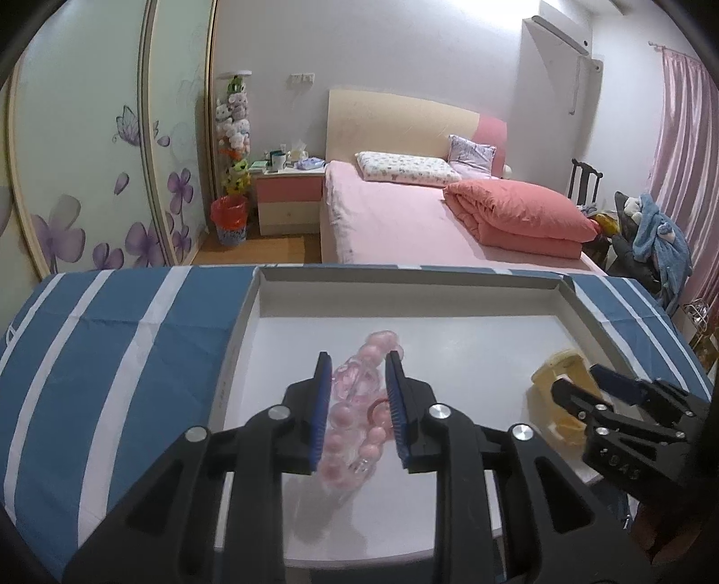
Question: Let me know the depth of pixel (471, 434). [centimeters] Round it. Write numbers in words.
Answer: seven centimetres

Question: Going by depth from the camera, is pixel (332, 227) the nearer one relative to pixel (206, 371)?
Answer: no

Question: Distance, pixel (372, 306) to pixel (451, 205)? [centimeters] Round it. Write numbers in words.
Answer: one hundred twenty-seven centimetres

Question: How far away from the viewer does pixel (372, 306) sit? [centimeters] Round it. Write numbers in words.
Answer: twenty-four centimetres

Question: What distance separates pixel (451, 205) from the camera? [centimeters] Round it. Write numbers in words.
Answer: one hundred thirty-two centimetres

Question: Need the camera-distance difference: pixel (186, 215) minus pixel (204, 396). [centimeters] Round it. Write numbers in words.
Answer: one hundred twenty-seven centimetres

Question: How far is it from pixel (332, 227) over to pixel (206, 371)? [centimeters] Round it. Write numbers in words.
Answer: one hundred four centimetres

